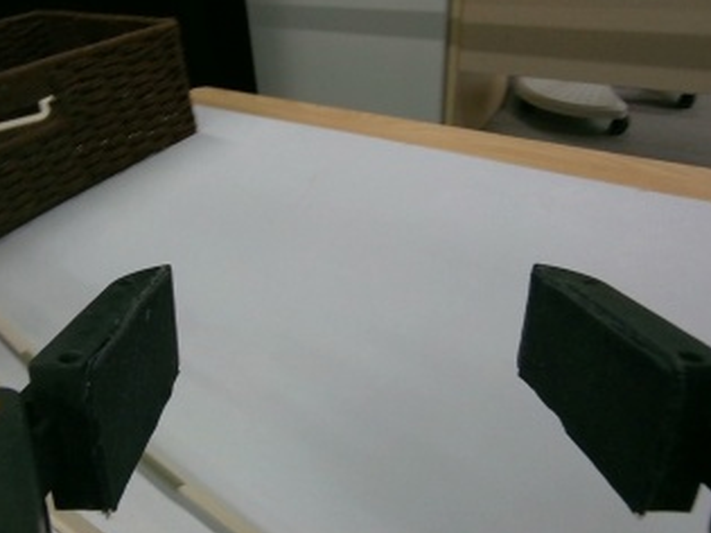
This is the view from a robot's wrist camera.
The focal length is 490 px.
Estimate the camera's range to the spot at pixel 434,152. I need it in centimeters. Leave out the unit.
47.0
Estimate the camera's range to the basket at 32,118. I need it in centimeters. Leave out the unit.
38.4
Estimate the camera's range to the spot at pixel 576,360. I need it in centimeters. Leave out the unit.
8.9
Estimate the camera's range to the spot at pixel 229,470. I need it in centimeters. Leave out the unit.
23.0
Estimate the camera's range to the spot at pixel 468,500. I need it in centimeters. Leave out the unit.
21.8
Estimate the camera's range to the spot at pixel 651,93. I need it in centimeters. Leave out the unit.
199.7
